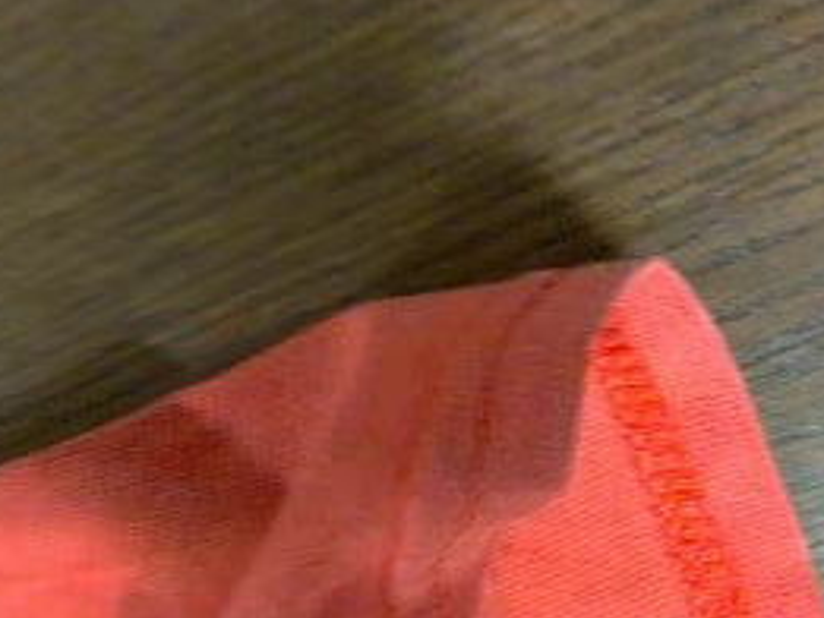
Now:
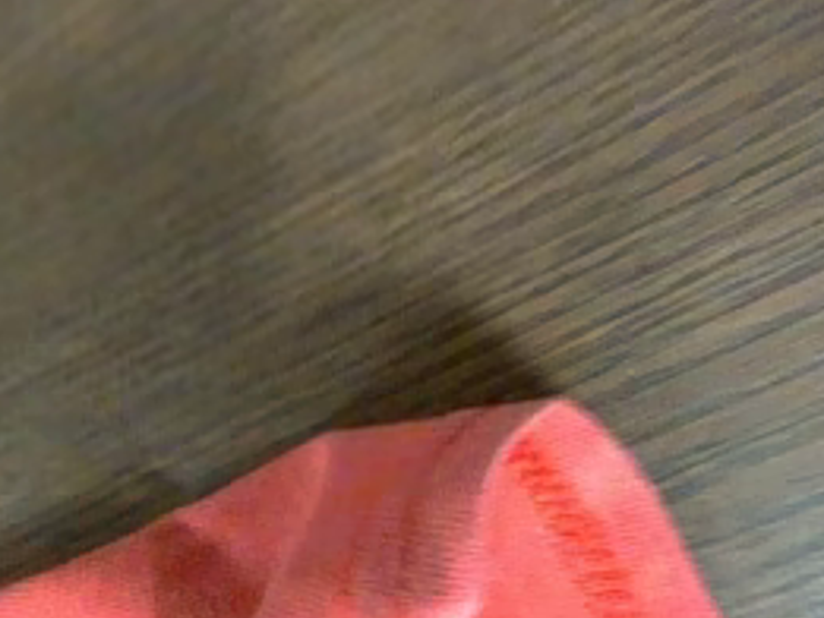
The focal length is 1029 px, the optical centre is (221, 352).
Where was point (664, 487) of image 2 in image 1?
[748, 374]
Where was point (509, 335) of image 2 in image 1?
[584, 195]
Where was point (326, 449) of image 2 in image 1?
[365, 321]
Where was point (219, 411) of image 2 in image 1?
[234, 277]
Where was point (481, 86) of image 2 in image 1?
out of view
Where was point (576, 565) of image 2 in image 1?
[642, 461]
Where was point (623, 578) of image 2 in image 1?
[694, 477]
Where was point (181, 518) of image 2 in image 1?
[184, 400]
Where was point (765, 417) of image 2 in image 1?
out of view
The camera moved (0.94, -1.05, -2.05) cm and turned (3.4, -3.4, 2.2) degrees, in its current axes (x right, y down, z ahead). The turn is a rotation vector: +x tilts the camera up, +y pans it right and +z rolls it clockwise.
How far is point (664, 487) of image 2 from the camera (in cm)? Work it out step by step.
Same point in image 1: (748, 374)
Lens distortion: small
Corrected for the turn = (748, 374) rotated by (-3.4, 3.4, -2.2) degrees = (831, 415)
Shift in x = 831 - 664 = 167 px
Pixels from centre = 831 - 221 = 610 px
Depth = (focal length · move right - pixels from centre · move ahead) / shift = (1029 · 0.94 - 610 · (-2.05)) / 167 = (967.26 - (-1250.5)) / 167 = 2217.76 / 167 = 13.3 cm
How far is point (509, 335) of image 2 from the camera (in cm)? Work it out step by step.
Same point in image 1: (584, 195)
Lens distortion: small
Corrected for the turn = (584, 195) rotated by (-3.4, 3.4, -2.2) degrees = (646, 239)
Shift in x = 646 - 509 = 137 px
Pixels from centre = 646 - 221 = 425 px
Depth = (focal length · move right - pixels from centre · move ahead) / shift = (1029 · 0.94 - 425 · (-2.05)) / 137 = (967.26 - (-871.25)) / 137 = 1838.51 / 137 = 13.4 cm
